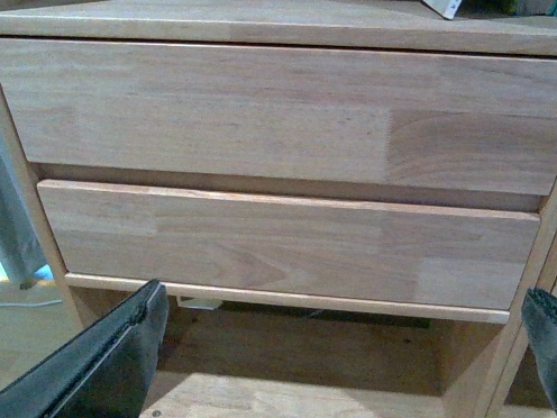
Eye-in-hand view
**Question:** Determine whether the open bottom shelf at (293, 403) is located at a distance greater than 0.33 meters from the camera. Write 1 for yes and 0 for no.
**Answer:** 1

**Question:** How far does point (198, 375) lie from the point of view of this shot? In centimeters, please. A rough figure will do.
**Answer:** Around 83 centimeters

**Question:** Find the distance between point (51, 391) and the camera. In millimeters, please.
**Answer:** Around 68 millimeters

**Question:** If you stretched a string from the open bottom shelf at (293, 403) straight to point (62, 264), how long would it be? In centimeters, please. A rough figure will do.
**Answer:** Around 45 centimeters

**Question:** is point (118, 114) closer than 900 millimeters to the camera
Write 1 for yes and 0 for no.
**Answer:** 1

